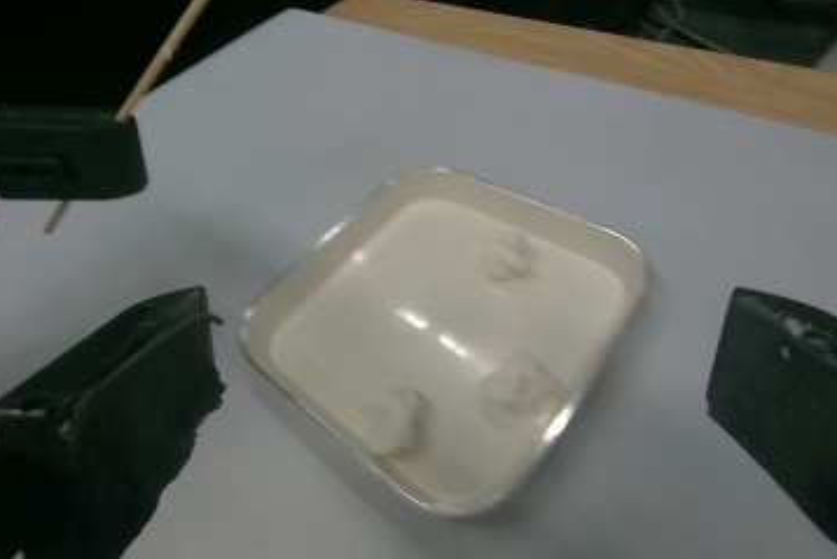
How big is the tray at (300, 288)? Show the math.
Real size: about 14.9 cm
Edges: (345, 444), (546, 203)
Apparent size = sqrt((546 - 345)^2 + (444 - 203)^2) = 314 px
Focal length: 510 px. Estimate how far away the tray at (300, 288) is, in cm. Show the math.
Depth = focal length * real size / apparent size = 510 * 14.9 / 314 = 24.2 cm
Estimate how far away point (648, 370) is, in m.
0.208
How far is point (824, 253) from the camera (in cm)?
22.7
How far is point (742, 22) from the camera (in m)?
1.459
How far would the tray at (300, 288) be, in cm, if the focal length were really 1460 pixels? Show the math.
Depth = focal length * real size / apparent size = 1460 * 14.9 / 314 = 69.3 cm
